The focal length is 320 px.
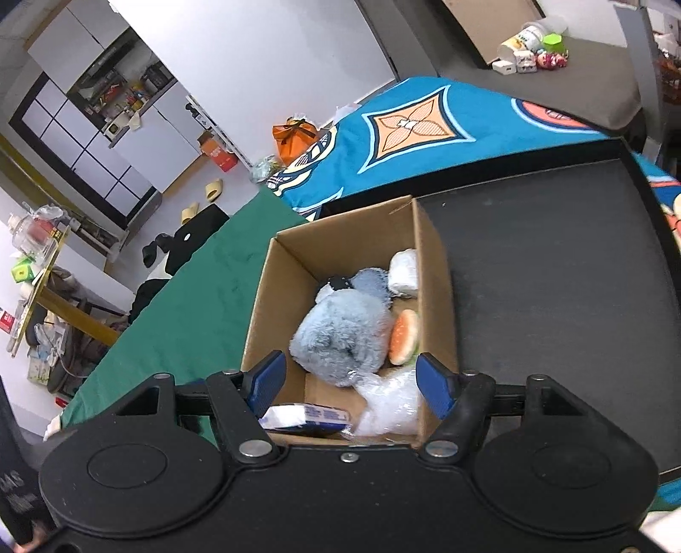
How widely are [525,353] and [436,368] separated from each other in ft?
0.591

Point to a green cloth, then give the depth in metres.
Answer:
[204,315], 0.489 metres

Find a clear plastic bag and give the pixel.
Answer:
(392, 404)

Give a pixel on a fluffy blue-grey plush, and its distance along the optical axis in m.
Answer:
(341, 336), 0.246 m

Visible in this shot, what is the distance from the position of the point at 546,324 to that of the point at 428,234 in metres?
0.133

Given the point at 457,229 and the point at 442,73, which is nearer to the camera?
the point at 457,229

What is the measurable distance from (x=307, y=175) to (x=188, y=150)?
222.8 centimetres

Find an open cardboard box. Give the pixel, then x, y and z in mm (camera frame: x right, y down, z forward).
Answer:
(353,230), at (4, -46, 297)

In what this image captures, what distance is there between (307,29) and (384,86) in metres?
0.529

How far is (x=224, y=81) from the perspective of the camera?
1122 mm

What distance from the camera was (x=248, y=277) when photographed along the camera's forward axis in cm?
48.4

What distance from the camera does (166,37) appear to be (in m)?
0.860

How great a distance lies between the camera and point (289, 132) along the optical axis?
1.244 metres

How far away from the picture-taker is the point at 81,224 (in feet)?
7.213

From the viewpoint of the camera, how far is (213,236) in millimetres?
612

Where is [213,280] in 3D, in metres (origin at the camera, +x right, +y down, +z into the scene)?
(-0.242, 0.002, 0.529)

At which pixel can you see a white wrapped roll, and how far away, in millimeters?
(404, 268), 292 millimeters

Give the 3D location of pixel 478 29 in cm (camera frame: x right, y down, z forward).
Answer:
(28.8, -55.8, 50.1)

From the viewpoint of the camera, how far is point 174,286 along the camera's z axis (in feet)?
1.933

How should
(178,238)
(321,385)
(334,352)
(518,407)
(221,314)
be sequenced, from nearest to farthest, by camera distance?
(518,407), (334,352), (321,385), (221,314), (178,238)

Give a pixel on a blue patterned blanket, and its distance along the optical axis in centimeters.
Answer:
[426,128], 45.8 centimeters

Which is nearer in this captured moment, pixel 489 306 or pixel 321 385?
pixel 489 306

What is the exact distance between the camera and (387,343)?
10.23 inches
